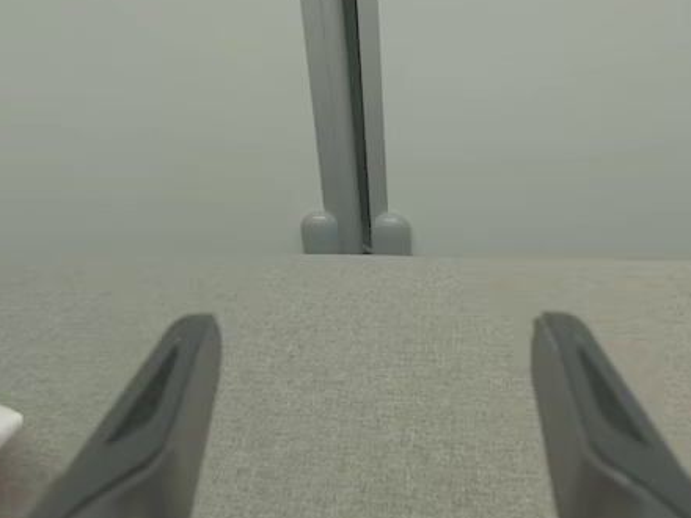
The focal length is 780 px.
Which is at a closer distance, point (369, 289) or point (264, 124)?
point (369, 289)

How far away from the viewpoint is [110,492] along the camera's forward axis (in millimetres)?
78

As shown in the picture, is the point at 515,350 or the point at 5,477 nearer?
the point at 5,477

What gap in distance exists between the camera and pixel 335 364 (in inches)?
13.57

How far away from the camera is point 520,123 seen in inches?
27.91

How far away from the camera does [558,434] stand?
90 mm

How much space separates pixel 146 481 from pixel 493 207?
701 mm

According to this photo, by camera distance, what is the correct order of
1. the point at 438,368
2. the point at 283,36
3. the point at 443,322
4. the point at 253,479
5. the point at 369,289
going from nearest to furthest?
the point at 253,479 < the point at 438,368 < the point at 443,322 < the point at 369,289 < the point at 283,36

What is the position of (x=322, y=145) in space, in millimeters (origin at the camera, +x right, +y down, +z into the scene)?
(-23, -112, 757)

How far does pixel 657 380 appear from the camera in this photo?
0.32 meters

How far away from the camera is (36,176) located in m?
0.82

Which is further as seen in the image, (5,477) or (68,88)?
(68,88)

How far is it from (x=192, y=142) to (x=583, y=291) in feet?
1.61

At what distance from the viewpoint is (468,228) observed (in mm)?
773

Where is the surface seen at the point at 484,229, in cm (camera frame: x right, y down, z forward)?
(13.8, -2.9, 76.9)

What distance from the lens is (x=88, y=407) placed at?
329 mm

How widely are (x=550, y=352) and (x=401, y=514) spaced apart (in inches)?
7.23

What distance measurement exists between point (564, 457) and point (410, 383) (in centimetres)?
24.3

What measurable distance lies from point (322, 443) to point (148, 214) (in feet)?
1.89

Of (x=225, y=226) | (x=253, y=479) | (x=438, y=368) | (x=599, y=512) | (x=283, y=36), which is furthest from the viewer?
(x=225, y=226)

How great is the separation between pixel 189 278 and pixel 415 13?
361mm

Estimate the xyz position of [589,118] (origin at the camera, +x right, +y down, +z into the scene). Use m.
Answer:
(0.220, -0.127, 0.694)

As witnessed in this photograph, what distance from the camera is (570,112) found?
694 millimetres
